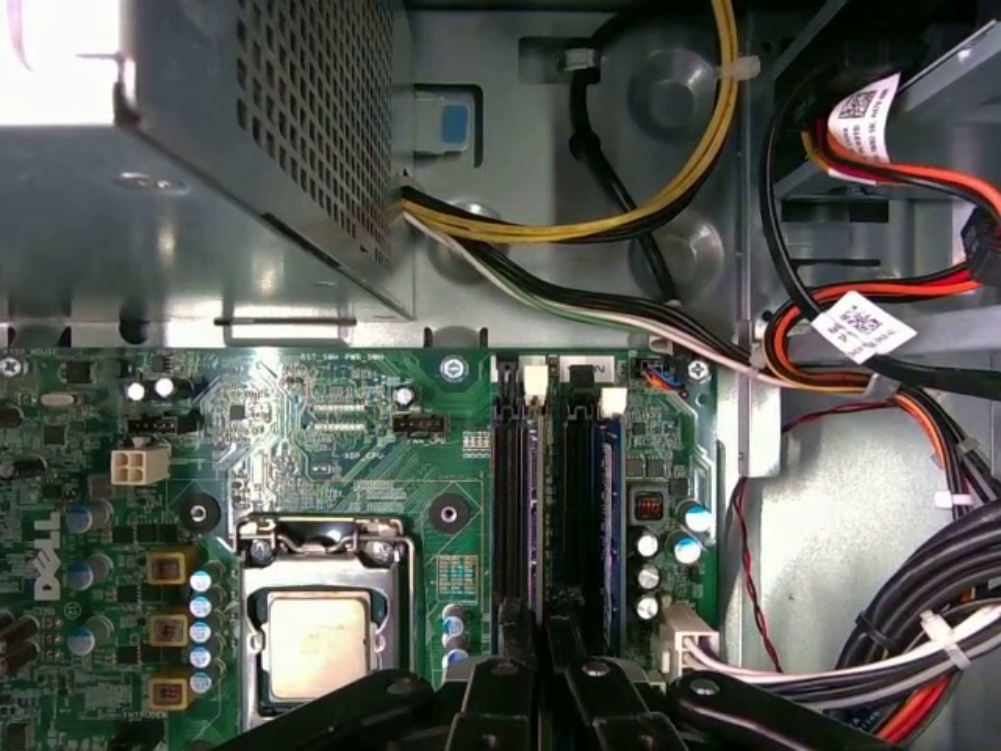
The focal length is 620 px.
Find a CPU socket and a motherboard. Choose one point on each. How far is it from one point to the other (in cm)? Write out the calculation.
CPU socket: at (329, 582), depth ≈ 18.0 cm
Motherboard: at (244, 531), depth ≈ 18.3 cm
Difference across the image ≈ 3.0 cm
Depth difference = 18.3 − 18.0 = 0.3 cm
Straight-line distance = √(difference across the image² + depth difference²) = √(3.0² + 0.3²) = 3.0 cm
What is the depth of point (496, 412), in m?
0.174
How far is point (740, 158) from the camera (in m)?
0.193
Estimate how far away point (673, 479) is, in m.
0.184
